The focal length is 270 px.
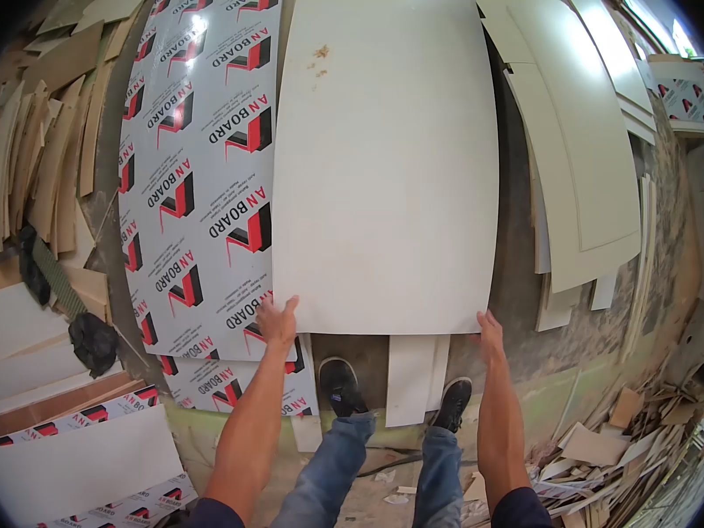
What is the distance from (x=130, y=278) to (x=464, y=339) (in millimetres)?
983

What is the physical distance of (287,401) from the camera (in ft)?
2.267

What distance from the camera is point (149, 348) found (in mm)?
636

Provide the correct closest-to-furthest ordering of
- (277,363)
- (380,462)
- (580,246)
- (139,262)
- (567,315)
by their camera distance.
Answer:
(277,363) < (580,246) < (139,262) < (567,315) < (380,462)

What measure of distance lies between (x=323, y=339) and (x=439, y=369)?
340 millimetres

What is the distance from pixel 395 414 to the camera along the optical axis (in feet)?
2.303

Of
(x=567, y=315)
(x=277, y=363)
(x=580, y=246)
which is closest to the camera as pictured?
(x=277, y=363)

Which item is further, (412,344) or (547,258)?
(412,344)

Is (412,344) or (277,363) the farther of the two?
(412,344)

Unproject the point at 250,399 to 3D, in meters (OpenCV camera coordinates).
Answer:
(-0.148, 0.194, 0.340)

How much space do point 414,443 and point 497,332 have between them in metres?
0.530

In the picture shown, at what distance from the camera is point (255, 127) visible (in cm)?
54.0

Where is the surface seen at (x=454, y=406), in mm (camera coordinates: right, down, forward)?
(308, 423, 694)

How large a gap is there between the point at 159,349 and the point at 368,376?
632 mm

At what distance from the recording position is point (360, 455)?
0.545 m

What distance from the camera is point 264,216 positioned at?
0.583 metres

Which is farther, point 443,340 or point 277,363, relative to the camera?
point 443,340

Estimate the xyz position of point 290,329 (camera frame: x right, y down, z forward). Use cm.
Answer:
(-11.8, 12.5, 50.0)

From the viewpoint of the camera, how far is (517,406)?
34.8 cm

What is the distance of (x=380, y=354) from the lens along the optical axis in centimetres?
70.4

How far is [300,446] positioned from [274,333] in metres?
0.519

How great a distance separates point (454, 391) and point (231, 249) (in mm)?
726

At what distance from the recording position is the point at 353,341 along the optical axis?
2.284ft
